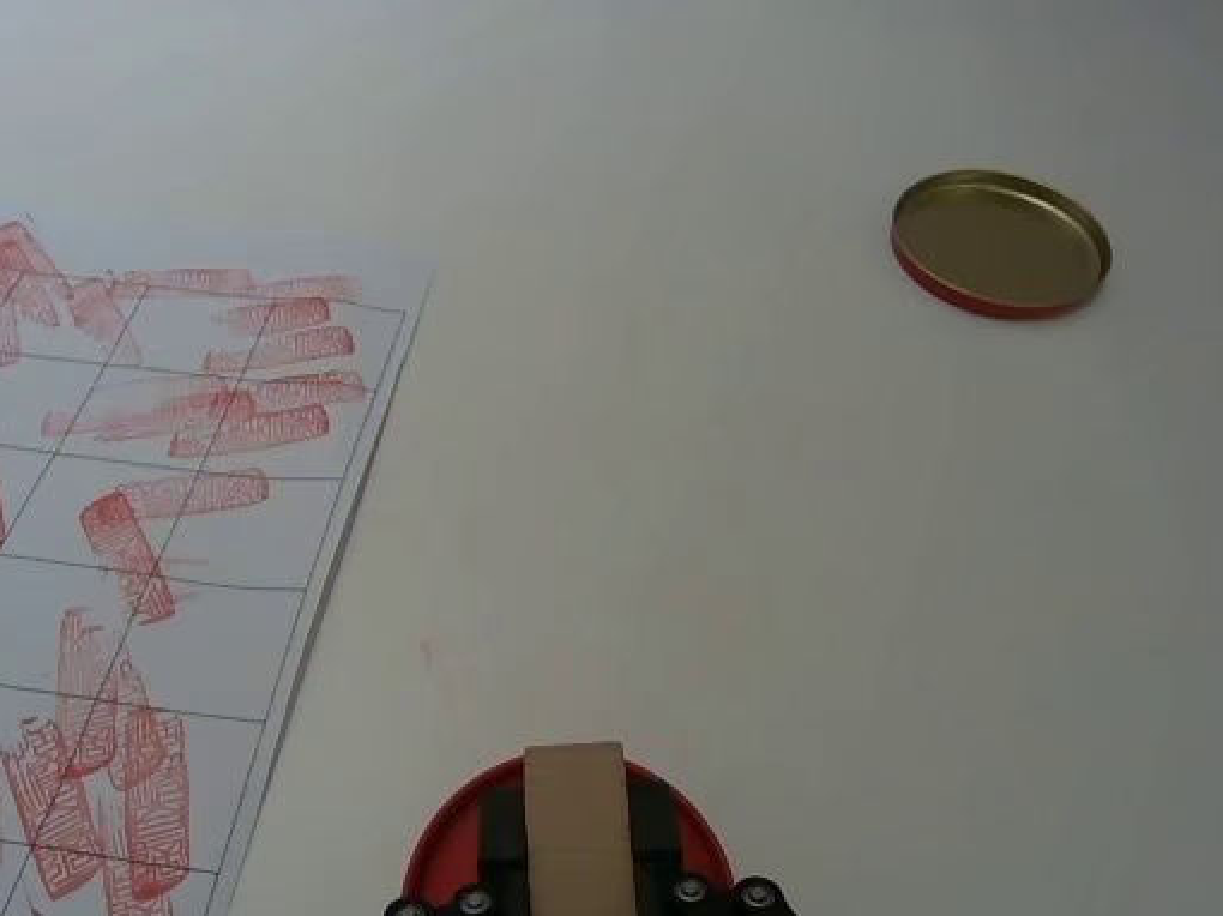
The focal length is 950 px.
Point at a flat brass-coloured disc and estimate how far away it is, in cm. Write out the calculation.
Position in the image: (1001, 243)
Edge pixels: (892, 211), (1104, 282)
Size in the image = √((1104 − 892)² + (282 − 211)²) = 224 px
Real size ≈ 6.5 cm
Depth = focal length × real size / size in the image = 950 × 6.5 / 224 = 27.6 cm
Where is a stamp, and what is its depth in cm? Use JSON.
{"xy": [583, 869], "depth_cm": 15.3}
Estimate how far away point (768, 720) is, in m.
0.20
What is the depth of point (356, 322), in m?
0.27
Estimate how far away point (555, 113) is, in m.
0.33
